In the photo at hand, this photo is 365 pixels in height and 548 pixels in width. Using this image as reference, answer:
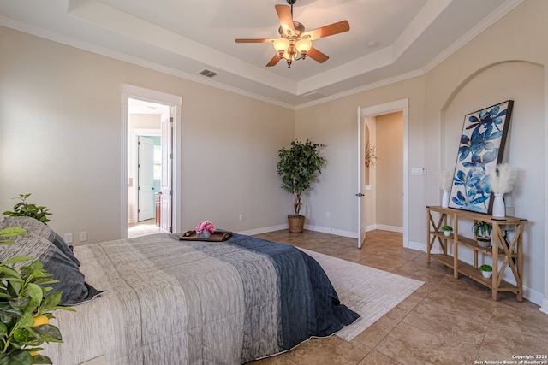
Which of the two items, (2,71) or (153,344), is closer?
(153,344)

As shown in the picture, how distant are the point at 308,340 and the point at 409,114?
12.5 feet

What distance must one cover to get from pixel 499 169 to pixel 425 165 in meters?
1.53

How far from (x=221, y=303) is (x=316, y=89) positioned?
14.5 ft

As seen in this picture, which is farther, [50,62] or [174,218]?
[174,218]

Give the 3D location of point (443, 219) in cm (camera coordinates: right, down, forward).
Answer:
(230, 50, 346)

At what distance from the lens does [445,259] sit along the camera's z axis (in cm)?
321

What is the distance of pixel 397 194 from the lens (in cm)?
568

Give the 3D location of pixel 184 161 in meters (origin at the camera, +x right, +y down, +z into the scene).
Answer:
(-1.48, -0.35, 4.20)

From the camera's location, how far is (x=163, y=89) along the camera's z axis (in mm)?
3955

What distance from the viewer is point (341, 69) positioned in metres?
4.45

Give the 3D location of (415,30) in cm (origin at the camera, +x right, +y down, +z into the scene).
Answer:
(174, -187, 313)

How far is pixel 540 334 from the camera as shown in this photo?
1.87 meters

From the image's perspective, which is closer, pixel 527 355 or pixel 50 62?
pixel 527 355

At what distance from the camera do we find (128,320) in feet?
3.75

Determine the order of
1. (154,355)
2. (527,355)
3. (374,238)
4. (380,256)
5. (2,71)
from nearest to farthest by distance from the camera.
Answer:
1. (154,355)
2. (527,355)
3. (2,71)
4. (380,256)
5. (374,238)

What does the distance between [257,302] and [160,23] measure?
11.5 feet

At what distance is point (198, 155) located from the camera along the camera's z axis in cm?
438

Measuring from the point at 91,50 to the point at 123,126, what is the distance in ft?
3.28

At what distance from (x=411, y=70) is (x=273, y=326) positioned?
13.9ft

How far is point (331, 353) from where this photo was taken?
1.69 metres

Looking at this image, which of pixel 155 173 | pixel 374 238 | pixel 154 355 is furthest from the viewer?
pixel 155 173

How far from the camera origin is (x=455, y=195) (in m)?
3.22
